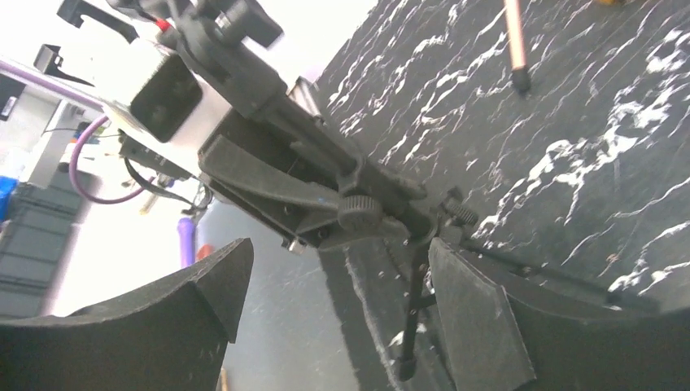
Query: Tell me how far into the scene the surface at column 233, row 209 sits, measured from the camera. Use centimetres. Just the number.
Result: 93.1
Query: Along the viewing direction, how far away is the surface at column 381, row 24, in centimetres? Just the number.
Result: 71.5
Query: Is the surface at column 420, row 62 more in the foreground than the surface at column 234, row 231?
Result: Yes
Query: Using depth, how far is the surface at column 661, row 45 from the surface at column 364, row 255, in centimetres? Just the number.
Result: 40.3
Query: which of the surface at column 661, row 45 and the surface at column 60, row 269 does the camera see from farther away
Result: surface at column 60, row 269
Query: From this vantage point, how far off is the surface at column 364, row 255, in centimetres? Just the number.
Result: 52.2
